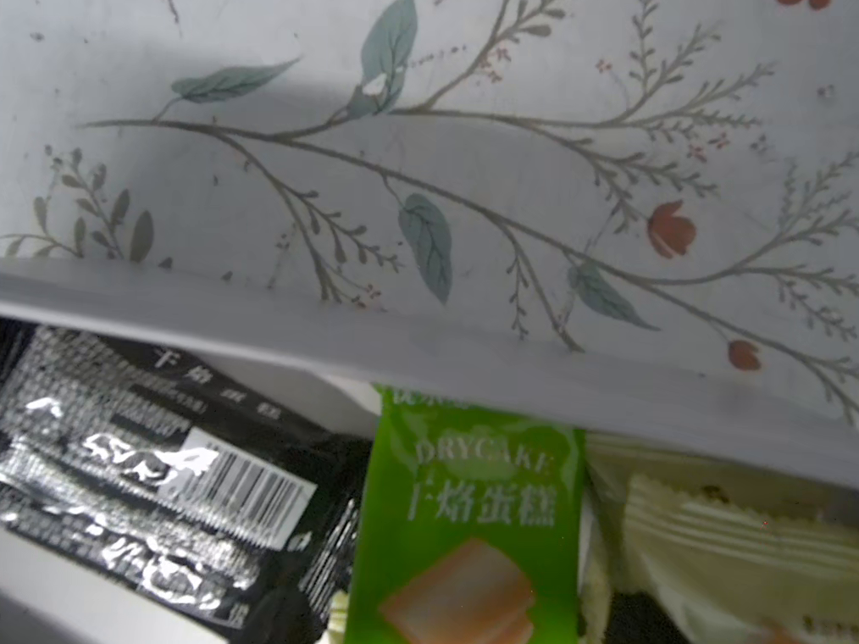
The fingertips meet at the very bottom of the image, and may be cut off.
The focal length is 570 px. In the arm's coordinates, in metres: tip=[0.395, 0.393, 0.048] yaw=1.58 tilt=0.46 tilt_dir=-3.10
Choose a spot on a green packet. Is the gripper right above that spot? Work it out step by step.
Green packet: at (462, 504)
Spot straight below the gripper: (470, 590)
Error right in the picture: about -0.001 m
Error up in the picture: about 0.014 m
Picture right, in the arm's axes = (cos(yaw), sin(yaw)) = (cos(1.58), sin(1.58)) = (-0.009, 1.000)
Picture up, in the arm's axes = (-sin(yaw), cos(yaw)) = (-1.000, -0.009)
Move = error right * picture right + error up * picture up = -0.001 * (-0.009, 1.000) + 0.014 * (-1.000, -0.009) = (-0.014, -0.001) m
Target = tip + move = (0.395, 0.393) + (-0.014, -0.001) = (0.381, 0.392) m
Length of the move = sqrt((-0.014)^2 + (-0.001)^2) = 0.014 m
Lined up (within 0.02 m)? 0.014 < 0.02, so yes
